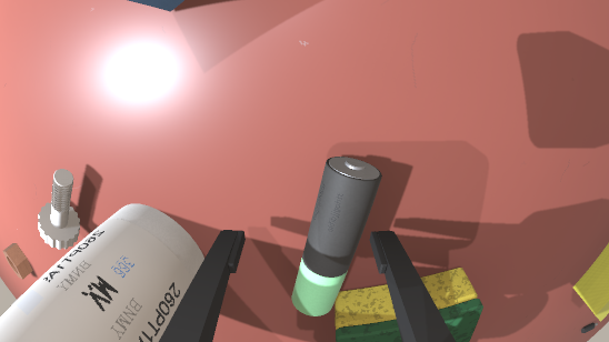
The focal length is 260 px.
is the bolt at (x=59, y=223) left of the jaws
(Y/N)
Y.

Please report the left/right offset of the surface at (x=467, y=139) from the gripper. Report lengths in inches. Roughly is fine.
right 2

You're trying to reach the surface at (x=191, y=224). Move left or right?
left

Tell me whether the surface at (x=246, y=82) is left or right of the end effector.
left

